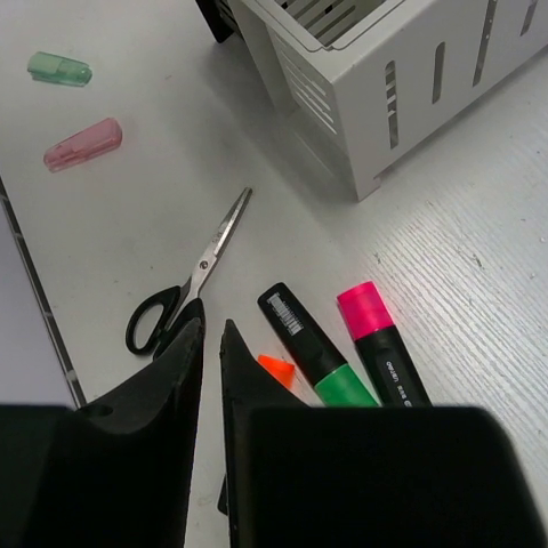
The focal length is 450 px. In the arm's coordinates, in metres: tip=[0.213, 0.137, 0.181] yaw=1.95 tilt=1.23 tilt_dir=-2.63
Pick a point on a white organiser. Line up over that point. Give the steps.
White organiser: at (379, 71)
Spot straight below the gripper: (305, 377)
Offset right in the image: about 0.064 m
Offset up in the image: about 0.136 m
Image right, in the arm's axes = (cos(yaw), sin(yaw)) = (cos(1.95), sin(1.95)) = (-0.370, 0.929)
Image up, in the arm's axes = (-sin(yaw), cos(yaw)) = (-0.929, -0.370)
Move = offset right * image right + offset up * image up = 0.064 * (-0.370, 0.929) + 0.136 * (-0.929, -0.370) = (-0.150, 0.009) m
New position = tip + move = (0.213, 0.137) + (-0.150, 0.009) = (0.063, 0.146) m
Length of the move = sqrt((-0.150)^2 + 0.009^2) = 0.150 m
Already lined up (within 0.02 m)? 0.150 >= 0.02, so no
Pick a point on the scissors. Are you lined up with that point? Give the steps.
Scissors: at (176, 301)
Spot straight below the gripper: (305, 377)
Offset right in the image: about -0.100 m
Offset up in the image: about 0.062 m
Image right, in the arm's axes = (cos(yaw), sin(yaw)) = (cos(1.95), sin(1.95)) = (-0.370, 0.929)
Image up, in the arm's axes = (-sin(yaw), cos(yaw)) = (-0.929, -0.370)
Move = offset right * image right + offset up * image up = -0.100 * (-0.370, 0.929) + 0.062 * (-0.929, -0.370) = (-0.021, -0.116) m
New position = tip + move = (0.213, 0.137) + (-0.021, -0.116) = (0.192, 0.021) m
Length of the move = sqrt((-0.021)^2 + (-0.116)^2) = 0.118 m
Lined up (within 0.02 m)? 0.118 >= 0.02, so no
